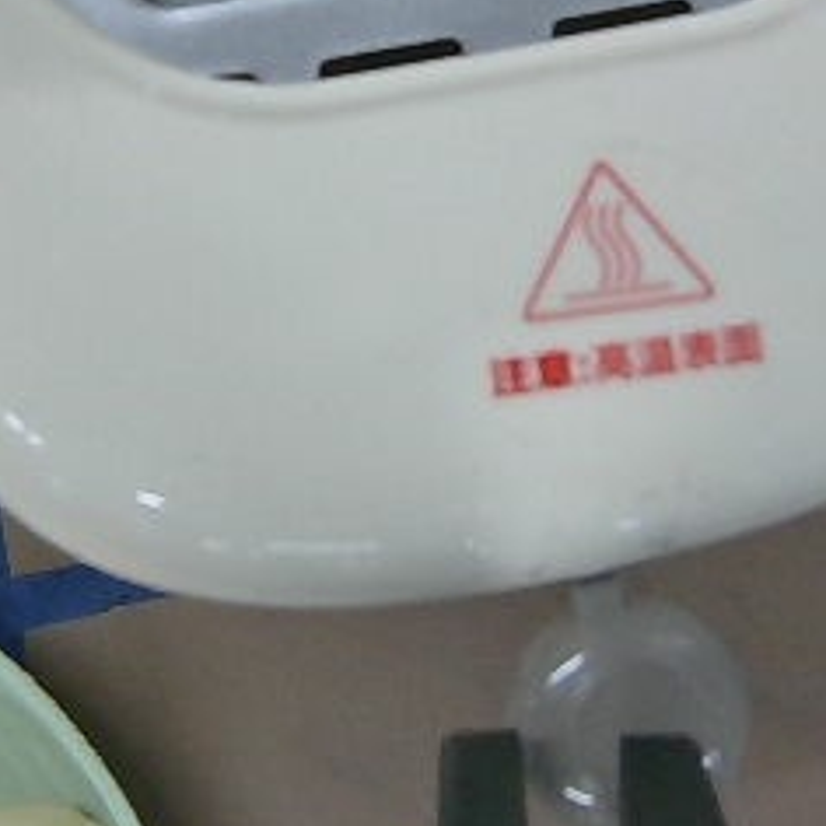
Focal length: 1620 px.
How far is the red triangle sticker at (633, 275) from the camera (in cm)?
15.4
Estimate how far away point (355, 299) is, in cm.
14.6
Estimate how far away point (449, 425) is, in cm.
14.7
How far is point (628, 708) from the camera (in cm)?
16.5
